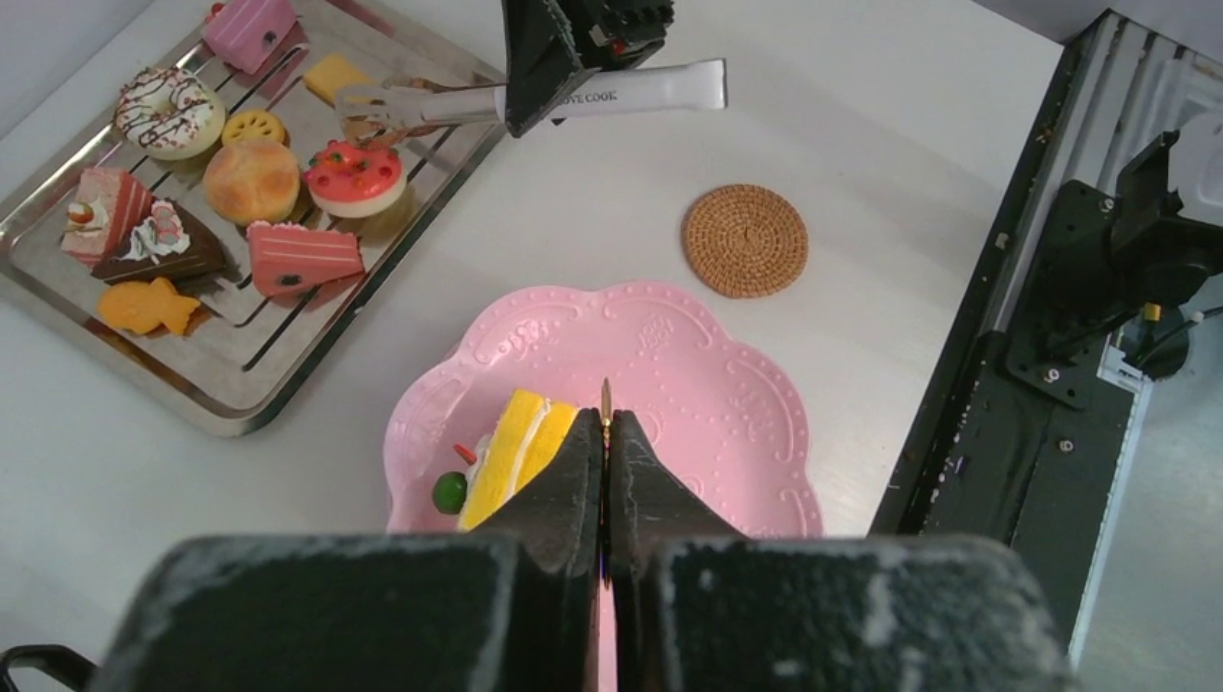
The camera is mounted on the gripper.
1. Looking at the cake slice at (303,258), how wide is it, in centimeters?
4.2 cm
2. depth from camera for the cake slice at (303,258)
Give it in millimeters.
431 mm
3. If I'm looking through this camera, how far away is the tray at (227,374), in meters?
0.431 m
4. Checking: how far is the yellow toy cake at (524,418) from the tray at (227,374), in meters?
0.327 m
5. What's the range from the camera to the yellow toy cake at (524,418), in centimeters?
20.9 cm
